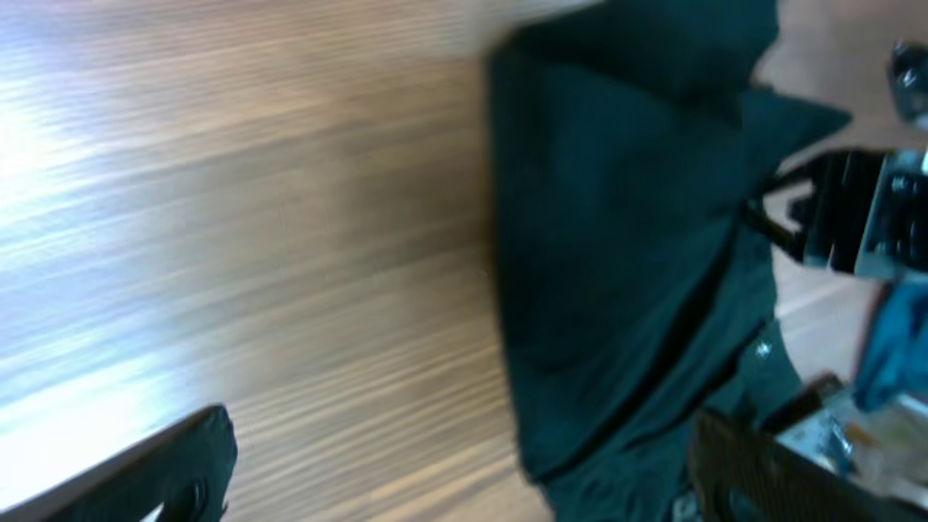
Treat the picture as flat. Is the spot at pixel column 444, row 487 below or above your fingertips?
The spot at pixel column 444, row 487 appears below the fingertips in the picture.

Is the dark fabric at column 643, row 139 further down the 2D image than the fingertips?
No.

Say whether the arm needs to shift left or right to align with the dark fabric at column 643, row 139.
I'm going with right.

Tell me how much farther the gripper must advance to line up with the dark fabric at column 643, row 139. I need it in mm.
That'd be 226mm.

